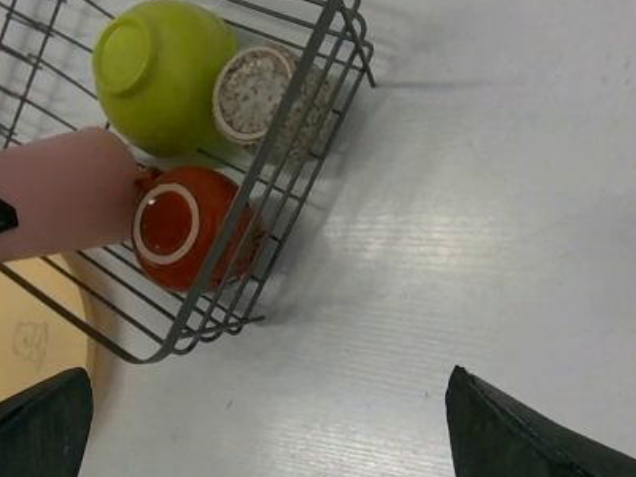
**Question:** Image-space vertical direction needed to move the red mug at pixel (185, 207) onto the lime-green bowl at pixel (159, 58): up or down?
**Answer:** up

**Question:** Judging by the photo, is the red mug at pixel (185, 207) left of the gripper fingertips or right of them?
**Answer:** left

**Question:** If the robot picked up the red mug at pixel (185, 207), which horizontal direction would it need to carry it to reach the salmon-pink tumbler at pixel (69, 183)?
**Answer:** left

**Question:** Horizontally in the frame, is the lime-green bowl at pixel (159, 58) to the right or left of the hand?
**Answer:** left

